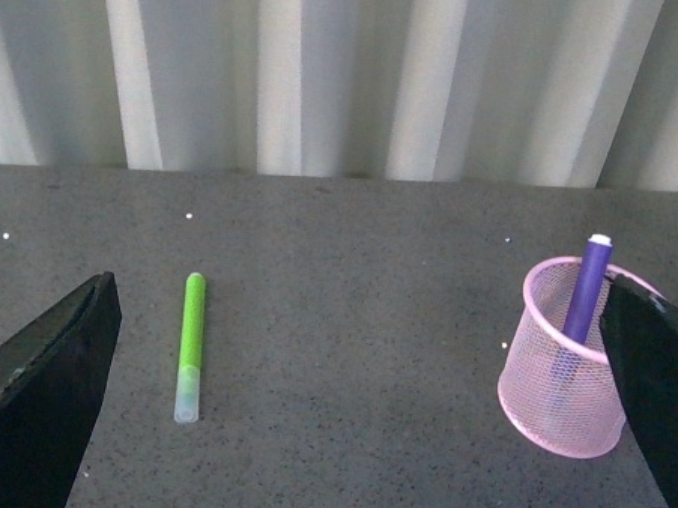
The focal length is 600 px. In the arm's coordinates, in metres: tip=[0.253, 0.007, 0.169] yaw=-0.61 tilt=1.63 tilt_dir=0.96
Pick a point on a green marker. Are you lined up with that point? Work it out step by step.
Green marker: at (191, 337)
Spot straight below the gripper: below the image
Gap right in the image: about -0.082 m
Gap up in the image: about 0.262 m
Image right, in the arm's axes = (cos(yaw), sin(yaw)) = (cos(-0.61), sin(-0.61)) = (0.820, -0.573)
Image up, in the arm's axes = (-sin(yaw), cos(yaw)) = (0.573, 0.820)
Move = gap right * image right + gap up * image up = -0.082 * (0.820, -0.573) + 0.262 * (0.573, 0.820) = (0.083, 0.262) m
Target = tip + move = (0.253, 0.007) + (0.083, 0.262) = (0.336, 0.269) m
Distance to move = sqrt(0.083^2 + 0.262^2) = 0.275 m
Lined up (within 0.02 m)? 0.275 >= 0.02, so no
